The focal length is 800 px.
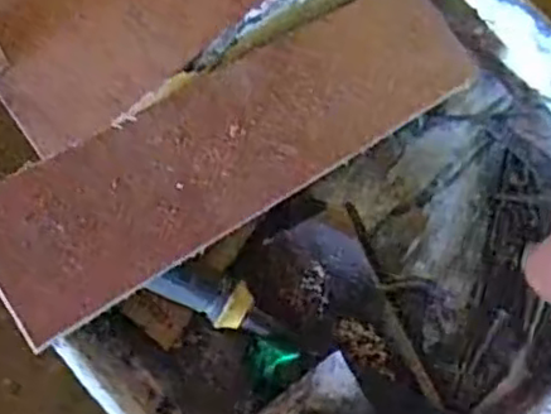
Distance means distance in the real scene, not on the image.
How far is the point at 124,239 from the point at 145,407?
9.3cm

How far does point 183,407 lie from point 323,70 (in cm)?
20.9

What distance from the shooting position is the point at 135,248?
41.9 centimetres

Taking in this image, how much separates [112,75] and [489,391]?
30.8cm

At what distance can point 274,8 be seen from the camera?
1.523 feet

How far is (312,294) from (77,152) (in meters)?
0.15

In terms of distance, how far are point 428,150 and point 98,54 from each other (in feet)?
0.73

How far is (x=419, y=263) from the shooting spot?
0.47 meters

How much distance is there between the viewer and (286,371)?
17.34 inches

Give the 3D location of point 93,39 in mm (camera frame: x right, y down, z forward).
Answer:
(-121, -111, 528)

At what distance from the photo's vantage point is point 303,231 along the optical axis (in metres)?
0.46

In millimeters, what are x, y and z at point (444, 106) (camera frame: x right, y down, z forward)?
(102, -61, 490)

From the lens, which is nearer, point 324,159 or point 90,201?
point 90,201

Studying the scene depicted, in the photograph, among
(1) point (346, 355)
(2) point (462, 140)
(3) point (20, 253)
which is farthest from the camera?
(2) point (462, 140)

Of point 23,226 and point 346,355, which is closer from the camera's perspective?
point 23,226

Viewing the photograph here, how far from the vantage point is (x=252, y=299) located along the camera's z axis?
44.1 cm

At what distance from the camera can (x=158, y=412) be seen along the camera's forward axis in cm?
43.4

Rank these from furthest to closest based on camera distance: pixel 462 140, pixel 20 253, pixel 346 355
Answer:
pixel 462 140 > pixel 346 355 > pixel 20 253

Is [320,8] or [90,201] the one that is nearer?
[90,201]

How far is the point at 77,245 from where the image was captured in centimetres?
41.2

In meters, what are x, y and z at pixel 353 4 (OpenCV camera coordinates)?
(0.046, -0.121, 0.480)

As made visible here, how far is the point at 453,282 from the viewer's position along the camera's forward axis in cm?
47.8

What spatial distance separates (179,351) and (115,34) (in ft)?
0.71
